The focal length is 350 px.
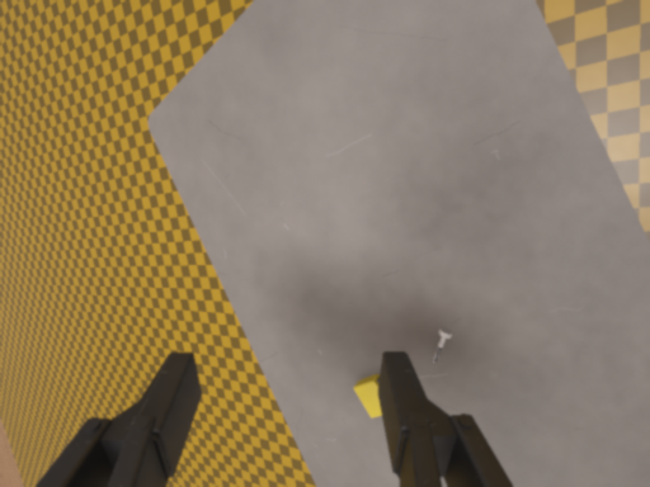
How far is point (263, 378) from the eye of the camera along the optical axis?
0.945 feet

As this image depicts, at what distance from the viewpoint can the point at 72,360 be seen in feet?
1.474

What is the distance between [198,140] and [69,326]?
33.7 centimetres

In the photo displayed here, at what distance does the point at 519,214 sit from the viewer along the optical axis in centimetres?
17.2

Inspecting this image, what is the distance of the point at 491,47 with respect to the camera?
16.2 cm

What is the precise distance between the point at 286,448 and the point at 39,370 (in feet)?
1.451

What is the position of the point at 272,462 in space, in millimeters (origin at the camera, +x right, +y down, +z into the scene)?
(-47, 194, 306)

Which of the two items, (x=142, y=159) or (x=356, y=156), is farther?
(x=142, y=159)

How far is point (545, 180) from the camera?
164 millimetres

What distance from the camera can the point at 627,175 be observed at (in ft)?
0.496

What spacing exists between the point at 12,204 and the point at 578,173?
1.900 feet

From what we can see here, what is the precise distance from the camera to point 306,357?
0.845ft

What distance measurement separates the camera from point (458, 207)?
0.184 meters

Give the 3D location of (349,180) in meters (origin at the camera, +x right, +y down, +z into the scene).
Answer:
(0.015, -0.038, 0.210)

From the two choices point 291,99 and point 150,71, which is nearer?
point 291,99

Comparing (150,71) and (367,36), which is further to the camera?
(150,71)

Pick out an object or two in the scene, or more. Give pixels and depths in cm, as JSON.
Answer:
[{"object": "bolt", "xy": [443, 335], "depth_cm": 19.6}, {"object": "plug", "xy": [370, 395], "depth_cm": 22.6}]

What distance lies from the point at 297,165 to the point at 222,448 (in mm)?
286
